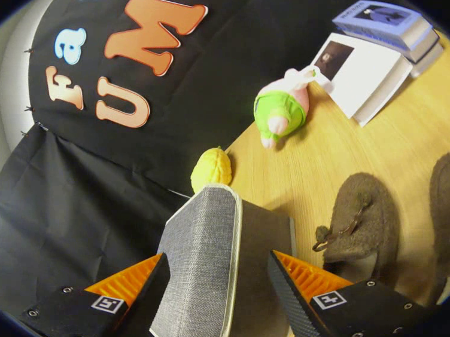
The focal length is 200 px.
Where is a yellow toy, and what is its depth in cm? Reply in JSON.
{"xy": [212, 169], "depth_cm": 60.3}
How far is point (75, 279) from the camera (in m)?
0.697
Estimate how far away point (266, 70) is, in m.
0.582
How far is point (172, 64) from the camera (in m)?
0.606
